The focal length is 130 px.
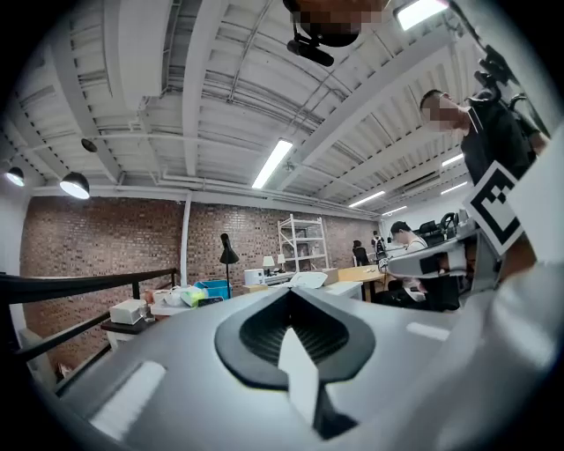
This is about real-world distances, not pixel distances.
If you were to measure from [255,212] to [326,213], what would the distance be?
7.638 ft

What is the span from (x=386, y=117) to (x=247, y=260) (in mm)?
3683

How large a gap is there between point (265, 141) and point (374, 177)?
2.995m

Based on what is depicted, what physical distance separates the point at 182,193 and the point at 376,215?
19.972ft

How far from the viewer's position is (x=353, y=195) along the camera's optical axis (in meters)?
4.068

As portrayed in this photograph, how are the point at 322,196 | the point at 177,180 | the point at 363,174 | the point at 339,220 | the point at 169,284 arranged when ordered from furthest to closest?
the point at 339,220 → the point at 322,196 → the point at 363,174 → the point at 177,180 → the point at 169,284

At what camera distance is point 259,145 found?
2.076 meters

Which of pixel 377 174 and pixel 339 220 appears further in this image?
pixel 339 220

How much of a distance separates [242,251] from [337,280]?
6.834 ft

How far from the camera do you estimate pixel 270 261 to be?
2188mm

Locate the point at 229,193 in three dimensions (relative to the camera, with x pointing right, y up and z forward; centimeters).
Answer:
(-127.7, 69.1, 290.9)

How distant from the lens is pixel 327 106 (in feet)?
4.837

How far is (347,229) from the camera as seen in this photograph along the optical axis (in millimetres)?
4550

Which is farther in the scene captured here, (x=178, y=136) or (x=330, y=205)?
(x=330, y=205)

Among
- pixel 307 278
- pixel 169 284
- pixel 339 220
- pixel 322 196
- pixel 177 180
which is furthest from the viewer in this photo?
pixel 339 220

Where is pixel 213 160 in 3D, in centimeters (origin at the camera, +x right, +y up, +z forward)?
(-133.2, 117.2, 219.2)

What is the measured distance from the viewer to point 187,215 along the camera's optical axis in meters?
2.251

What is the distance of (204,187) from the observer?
2.342 meters

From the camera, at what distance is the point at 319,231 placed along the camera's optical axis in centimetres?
344.5

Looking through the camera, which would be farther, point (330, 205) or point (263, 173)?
point (330, 205)

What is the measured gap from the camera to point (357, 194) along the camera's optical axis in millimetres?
4030

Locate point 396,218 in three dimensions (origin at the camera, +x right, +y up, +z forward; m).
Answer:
(4.082, 0.159, 4.077)

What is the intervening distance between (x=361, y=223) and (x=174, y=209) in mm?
6107
